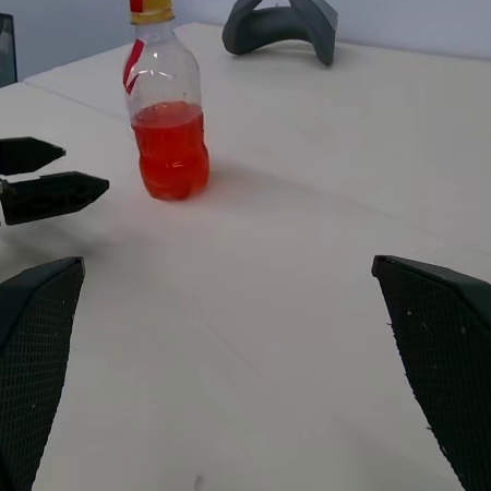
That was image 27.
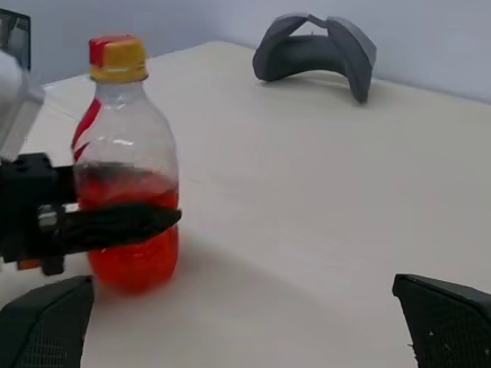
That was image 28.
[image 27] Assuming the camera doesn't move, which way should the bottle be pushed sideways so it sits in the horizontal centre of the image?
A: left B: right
B
